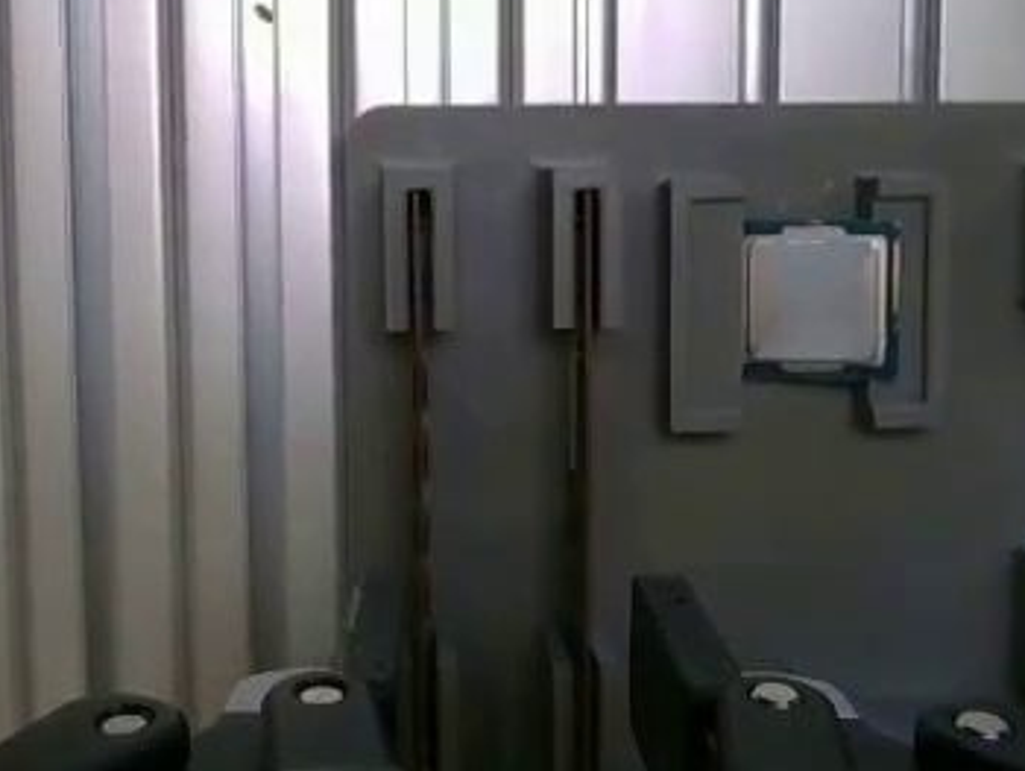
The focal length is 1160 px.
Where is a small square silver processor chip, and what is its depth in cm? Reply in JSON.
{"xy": [818, 279], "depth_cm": 26.2}
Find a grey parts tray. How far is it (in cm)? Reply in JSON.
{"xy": [841, 523], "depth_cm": 27.5}
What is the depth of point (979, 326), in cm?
27.3
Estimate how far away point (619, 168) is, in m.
0.265
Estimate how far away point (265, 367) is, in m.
0.276
